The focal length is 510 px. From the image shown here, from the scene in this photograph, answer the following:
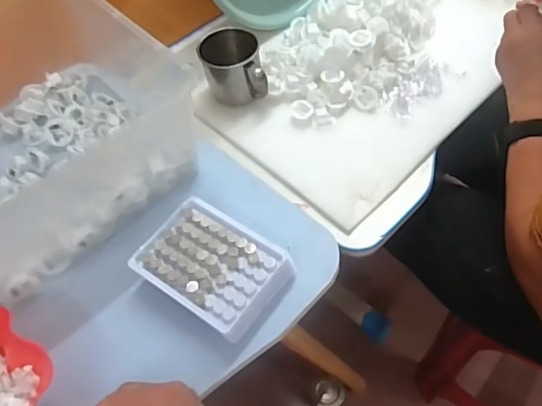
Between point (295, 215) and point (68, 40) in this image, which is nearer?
point (295, 215)

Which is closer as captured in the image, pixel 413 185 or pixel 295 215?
pixel 295 215

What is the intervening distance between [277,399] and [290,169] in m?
0.642

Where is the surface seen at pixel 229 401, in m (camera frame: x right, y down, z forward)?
(-0.080, 0.414, 1.087)

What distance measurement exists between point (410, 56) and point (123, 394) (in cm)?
59.6

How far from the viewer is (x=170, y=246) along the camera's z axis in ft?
1.727

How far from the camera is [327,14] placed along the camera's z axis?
0.740m

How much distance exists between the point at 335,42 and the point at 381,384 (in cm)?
74.5

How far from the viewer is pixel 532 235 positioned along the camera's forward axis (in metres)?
0.497

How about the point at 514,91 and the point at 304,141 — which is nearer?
the point at 514,91

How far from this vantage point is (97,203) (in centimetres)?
56.8

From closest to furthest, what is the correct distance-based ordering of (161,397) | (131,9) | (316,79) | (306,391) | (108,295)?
(161,397) < (108,295) < (316,79) < (131,9) < (306,391)

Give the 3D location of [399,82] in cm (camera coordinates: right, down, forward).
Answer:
(19.0, -17.7, 72.9)

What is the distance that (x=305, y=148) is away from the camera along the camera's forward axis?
0.692 m

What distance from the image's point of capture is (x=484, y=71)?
729 mm

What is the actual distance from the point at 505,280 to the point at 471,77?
301mm

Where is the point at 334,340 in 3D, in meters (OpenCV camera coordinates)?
(0.146, 0.303, 1.124)

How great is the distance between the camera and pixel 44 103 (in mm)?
687

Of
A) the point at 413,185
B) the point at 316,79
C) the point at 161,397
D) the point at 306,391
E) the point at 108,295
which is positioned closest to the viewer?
the point at 161,397

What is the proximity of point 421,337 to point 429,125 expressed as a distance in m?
0.633

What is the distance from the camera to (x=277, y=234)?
55.5 cm

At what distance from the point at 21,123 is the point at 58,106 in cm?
4.9

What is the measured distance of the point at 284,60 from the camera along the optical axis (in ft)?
2.501
